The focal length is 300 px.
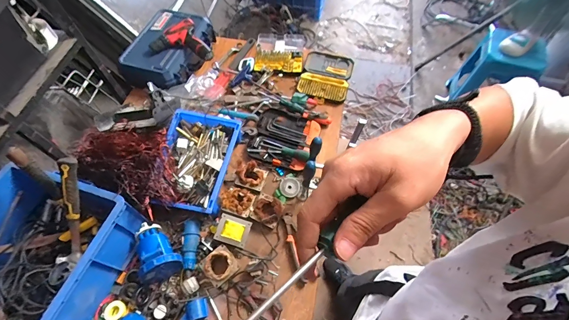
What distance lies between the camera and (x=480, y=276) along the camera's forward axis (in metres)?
0.334

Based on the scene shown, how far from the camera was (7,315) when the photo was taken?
2.272 ft

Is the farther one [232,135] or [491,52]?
[491,52]

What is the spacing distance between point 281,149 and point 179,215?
1.246 ft

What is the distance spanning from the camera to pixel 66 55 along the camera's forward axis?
1006mm

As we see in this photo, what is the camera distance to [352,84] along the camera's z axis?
246.0 cm

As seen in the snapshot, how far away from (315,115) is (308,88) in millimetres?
152

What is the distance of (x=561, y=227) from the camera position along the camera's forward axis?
27.0cm

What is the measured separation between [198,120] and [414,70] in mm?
2235

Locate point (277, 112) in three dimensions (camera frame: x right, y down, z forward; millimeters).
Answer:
(-27, -172, 1083)

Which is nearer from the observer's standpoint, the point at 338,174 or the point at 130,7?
the point at 338,174

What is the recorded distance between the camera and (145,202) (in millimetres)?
777

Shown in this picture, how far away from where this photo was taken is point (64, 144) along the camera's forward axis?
123.1 centimetres

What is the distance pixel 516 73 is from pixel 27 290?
2667 mm

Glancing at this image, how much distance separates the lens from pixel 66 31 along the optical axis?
40.11 inches

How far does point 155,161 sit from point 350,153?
0.768 m

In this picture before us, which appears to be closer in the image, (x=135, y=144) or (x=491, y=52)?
(x=135, y=144)

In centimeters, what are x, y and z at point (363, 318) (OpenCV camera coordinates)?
(15.4, 30.8, 58.0)

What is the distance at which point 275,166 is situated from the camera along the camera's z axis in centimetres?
97.6

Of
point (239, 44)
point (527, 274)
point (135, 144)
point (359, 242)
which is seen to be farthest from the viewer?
point (239, 44)

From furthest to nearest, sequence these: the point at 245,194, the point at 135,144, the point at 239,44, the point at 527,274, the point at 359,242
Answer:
the point at 239,44 > the point at 245,194 > the point at 135,144 > the point at 527,274 > the point at 359,242

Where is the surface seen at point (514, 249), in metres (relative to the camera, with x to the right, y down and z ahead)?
(0.238, 0.092, 0.308)

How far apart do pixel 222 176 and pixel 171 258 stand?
261 millimetres
